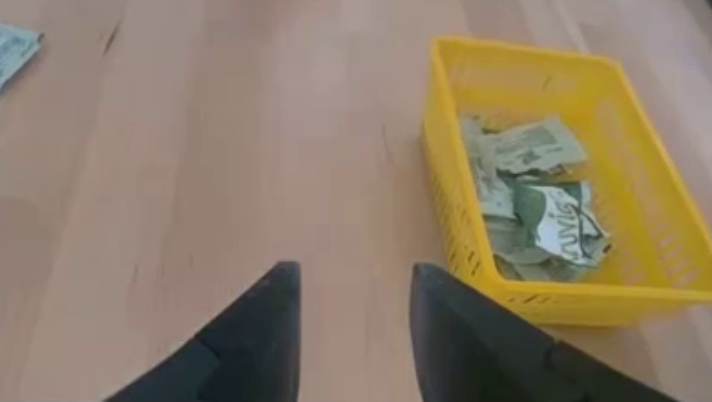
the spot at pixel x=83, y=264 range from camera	24.9 cm
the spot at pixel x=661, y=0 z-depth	53.3 cm
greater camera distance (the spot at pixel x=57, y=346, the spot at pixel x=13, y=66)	the spot at pixel x=13, y=66
